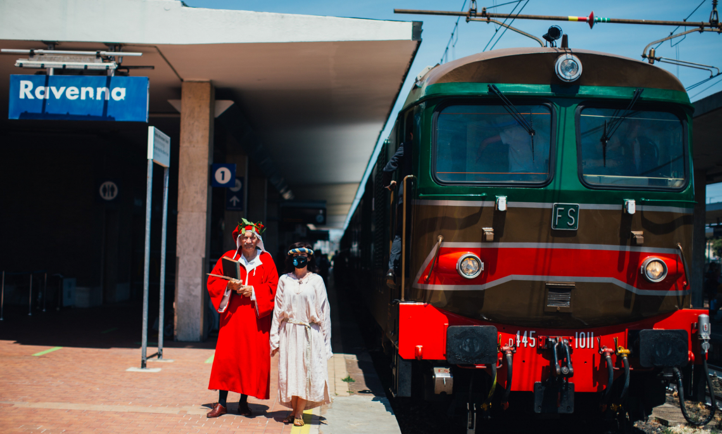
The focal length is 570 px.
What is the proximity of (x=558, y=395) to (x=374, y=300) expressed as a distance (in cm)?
388

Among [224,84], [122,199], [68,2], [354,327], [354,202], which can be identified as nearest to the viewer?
[68,2]

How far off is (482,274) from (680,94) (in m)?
2.41

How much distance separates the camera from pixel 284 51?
8820 millimetres

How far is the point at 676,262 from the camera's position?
4867 millimetres

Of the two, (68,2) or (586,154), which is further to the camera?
(68,2)

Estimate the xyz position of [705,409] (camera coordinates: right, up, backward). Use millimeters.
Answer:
(4191, -2340, -6988)

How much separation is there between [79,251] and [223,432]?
478 inches

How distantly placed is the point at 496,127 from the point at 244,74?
6314mm

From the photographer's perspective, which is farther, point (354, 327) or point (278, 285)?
point (354, 327)

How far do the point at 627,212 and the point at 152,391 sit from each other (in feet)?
17.0

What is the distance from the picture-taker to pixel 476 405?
499cm

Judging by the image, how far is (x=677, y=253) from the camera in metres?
4.89

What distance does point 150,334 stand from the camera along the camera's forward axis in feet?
35.3

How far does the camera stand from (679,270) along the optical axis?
486 cm

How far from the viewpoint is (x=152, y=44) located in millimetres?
8359

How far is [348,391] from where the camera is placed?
6.78 m

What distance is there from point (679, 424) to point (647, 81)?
3.83 m

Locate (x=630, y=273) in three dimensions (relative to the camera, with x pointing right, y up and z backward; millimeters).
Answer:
(2265, -474, -4832)

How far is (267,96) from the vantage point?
11.8 m

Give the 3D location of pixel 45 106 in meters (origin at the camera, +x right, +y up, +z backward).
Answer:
(-4.40, 1.54, -8.01)

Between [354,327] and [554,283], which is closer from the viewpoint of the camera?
[554,283]

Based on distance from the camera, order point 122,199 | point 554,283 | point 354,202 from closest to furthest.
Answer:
point 554,283 → point 122,199 → point 354,202
